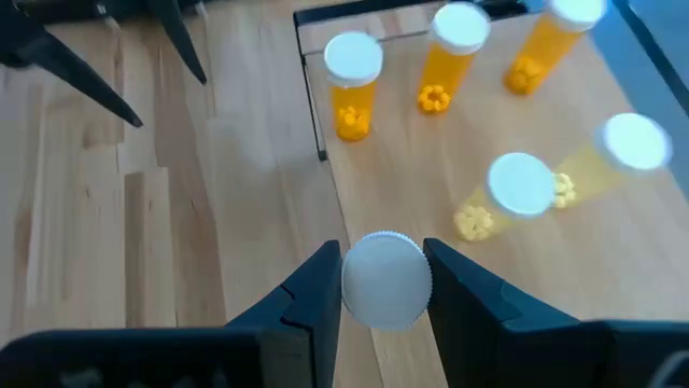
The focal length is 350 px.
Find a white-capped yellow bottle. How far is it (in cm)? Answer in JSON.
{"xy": [460, 26], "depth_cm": 16.2}
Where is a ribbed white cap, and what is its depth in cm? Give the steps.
Location: (520, 183)
Edge pixels: (487, 185), (553, 185)
Apparent size = 553 - 487 = 66 px
Real size ≈ 2.6 cm
Depth = focal length · real size / apparent size = 350 · 2.6 / 66 = 13.8 cm
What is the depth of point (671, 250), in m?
0.188
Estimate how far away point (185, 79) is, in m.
0.397
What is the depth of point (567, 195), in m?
0.188
